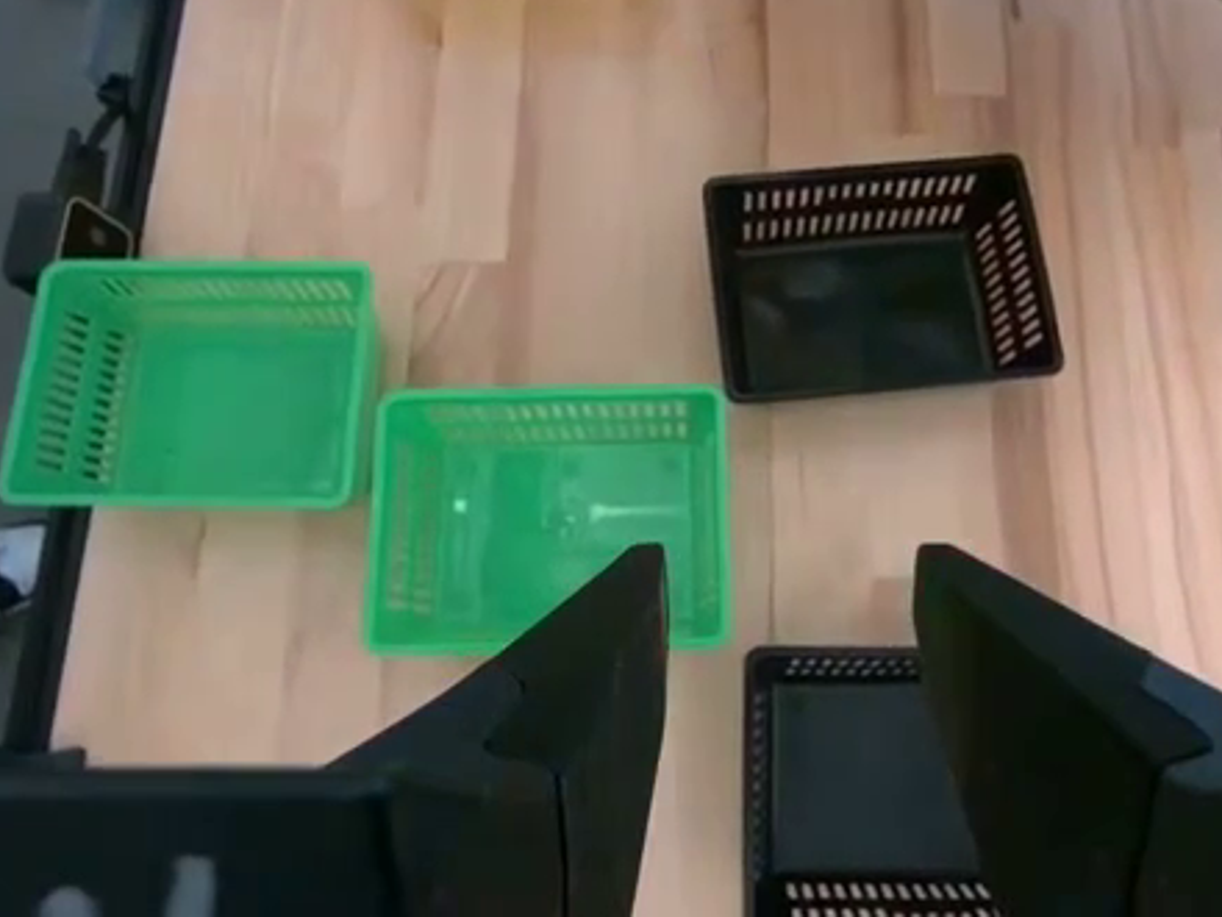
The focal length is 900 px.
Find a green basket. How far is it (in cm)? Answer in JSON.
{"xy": [204, 362], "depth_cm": 45.1}
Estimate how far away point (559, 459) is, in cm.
44.3
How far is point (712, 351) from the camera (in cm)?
46.2
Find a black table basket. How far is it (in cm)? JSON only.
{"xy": [856, 837], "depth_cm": 40.0}
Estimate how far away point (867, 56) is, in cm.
50.9
